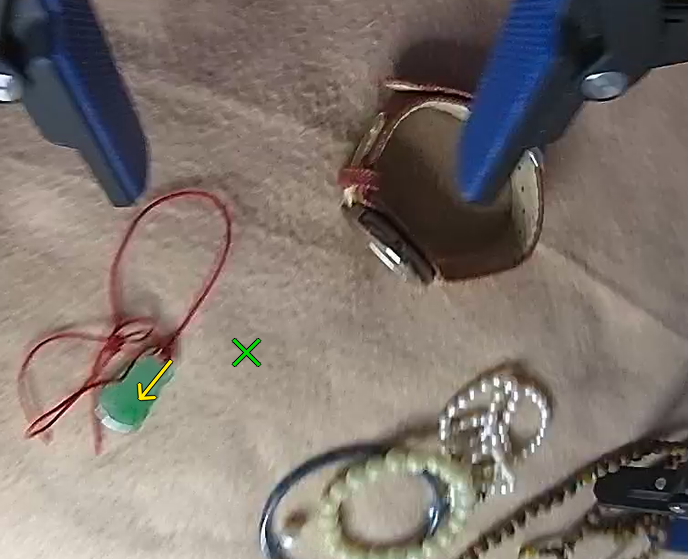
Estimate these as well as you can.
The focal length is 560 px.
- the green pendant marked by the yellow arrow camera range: 16 centimetres
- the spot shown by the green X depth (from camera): 17 centimetres
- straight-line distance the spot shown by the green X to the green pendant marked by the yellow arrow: 4 centimetres
